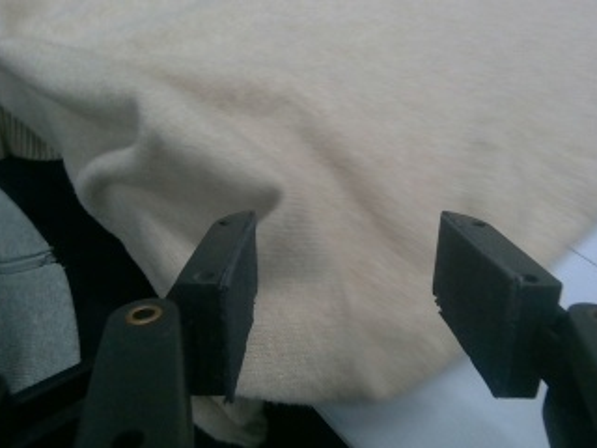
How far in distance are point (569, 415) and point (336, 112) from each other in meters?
0.182

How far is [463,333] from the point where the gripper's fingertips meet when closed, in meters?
0.038

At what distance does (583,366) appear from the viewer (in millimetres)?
60

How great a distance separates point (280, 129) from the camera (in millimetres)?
212

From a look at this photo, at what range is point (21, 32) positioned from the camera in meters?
0.239

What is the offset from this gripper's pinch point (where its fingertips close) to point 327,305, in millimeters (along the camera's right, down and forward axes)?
(-1, 25, 47)

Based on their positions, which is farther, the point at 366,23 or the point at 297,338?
the point at 366,23

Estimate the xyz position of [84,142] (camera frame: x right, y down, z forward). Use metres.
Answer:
(-0.106, -0.041, 0.205)

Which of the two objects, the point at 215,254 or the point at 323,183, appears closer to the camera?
the point at 215,254

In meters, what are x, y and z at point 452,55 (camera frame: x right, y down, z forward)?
(0.097, -0.106, 0.250)

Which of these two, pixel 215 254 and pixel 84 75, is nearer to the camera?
pixel 215 254

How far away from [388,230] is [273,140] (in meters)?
0.074

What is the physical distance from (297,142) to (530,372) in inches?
6.24

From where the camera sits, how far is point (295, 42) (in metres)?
0.247

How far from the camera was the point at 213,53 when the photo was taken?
0.768 feet

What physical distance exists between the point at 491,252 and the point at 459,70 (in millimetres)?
200

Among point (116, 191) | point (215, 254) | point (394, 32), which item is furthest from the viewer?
point (394, 32)

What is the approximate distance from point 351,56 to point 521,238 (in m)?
0.142

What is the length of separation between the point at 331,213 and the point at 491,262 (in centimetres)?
11.8

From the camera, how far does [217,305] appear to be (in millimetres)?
74

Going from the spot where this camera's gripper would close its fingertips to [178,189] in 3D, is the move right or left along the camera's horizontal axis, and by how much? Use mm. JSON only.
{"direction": "left", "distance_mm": 65}

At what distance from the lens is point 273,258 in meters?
0.166

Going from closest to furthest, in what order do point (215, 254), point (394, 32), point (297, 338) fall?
point (215, 254), point (297, 338), point (394, 32)

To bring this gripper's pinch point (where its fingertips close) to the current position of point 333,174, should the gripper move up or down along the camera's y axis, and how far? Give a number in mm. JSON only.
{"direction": "up", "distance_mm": 31}

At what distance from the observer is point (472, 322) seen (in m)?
0.087

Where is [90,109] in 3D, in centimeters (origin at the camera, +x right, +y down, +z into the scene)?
(-9.9, -5.5, 19.6)

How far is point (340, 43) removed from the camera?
24.8cm
